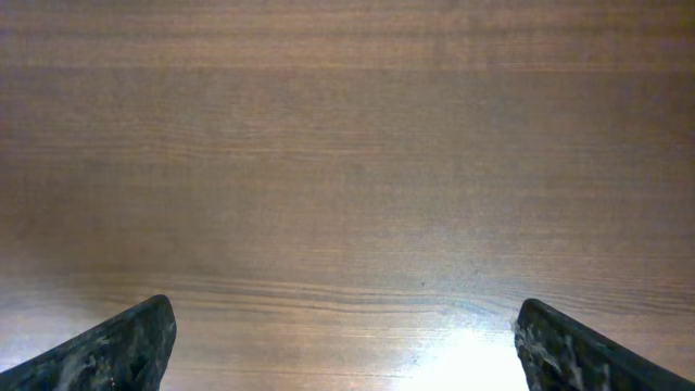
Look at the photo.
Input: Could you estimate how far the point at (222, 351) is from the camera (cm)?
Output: Roughly 39.8 centimetres.
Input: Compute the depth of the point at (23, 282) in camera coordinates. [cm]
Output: Roughly 39.6 centimetres.
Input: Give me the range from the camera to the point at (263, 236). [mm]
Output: Roughly 398 millimetres.
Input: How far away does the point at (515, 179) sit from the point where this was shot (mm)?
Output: Roughly 400 millimetres.
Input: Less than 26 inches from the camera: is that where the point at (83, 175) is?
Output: Yes.
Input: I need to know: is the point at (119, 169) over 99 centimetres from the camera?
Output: No.
